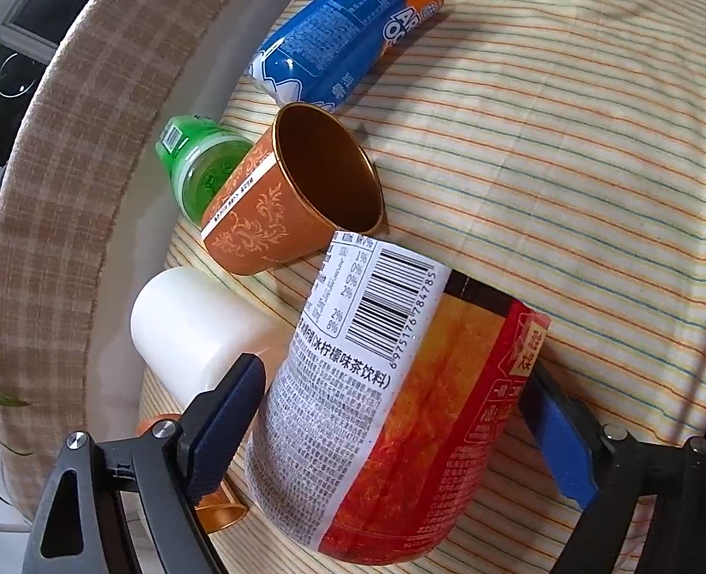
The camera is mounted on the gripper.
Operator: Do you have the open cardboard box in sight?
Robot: No
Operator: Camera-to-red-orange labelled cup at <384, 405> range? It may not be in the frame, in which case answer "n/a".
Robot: 7.5 centimetres
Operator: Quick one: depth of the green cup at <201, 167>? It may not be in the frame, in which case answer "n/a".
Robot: 18.0 centimetres
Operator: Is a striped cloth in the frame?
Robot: Yes
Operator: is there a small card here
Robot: No
